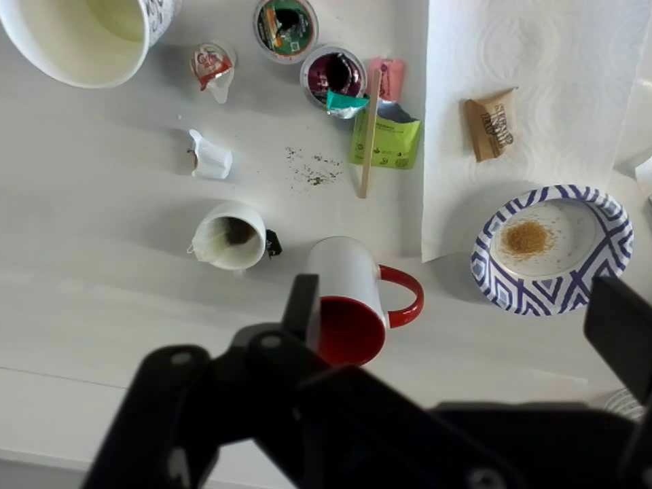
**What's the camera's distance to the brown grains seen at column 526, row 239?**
49.2 cm

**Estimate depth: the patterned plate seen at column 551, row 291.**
51.0 cm

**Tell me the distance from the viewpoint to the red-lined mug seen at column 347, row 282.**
44.4 cm

